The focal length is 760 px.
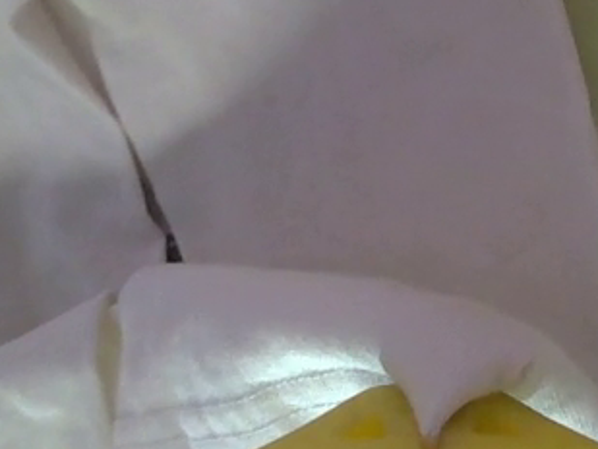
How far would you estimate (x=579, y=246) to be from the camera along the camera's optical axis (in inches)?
7.06

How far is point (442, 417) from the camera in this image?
0.271 feet

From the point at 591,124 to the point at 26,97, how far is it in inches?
6.58

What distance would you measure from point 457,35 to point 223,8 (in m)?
0.065

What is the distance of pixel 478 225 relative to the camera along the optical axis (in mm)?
191

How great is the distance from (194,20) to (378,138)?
0.061 metres

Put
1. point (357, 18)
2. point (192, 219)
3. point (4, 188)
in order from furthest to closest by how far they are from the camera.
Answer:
1. point (4, 188)
2. point (192, 219)
3. point (357, 18)

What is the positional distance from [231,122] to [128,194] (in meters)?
0.044

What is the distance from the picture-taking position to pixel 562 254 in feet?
0.593

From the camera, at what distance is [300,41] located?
7.74 inches

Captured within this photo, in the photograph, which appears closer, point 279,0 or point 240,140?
point 279,0

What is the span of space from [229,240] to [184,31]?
62 millimetres

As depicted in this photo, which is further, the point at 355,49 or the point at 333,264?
the point at 333,264

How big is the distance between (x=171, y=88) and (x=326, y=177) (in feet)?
0.171

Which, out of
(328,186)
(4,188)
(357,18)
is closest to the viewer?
(357,18)

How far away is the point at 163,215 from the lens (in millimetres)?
238

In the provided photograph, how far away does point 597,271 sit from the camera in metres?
0.179

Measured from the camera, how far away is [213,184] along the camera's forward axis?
0.225m

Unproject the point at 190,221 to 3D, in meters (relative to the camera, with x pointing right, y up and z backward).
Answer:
(-0.031, 0.001, -0.233)

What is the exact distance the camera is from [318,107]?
0.660 feet

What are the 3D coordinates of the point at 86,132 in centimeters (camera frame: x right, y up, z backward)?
(-6.3, 2.8, -23.6)

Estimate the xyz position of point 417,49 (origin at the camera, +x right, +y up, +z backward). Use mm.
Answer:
(29, 44, -183)
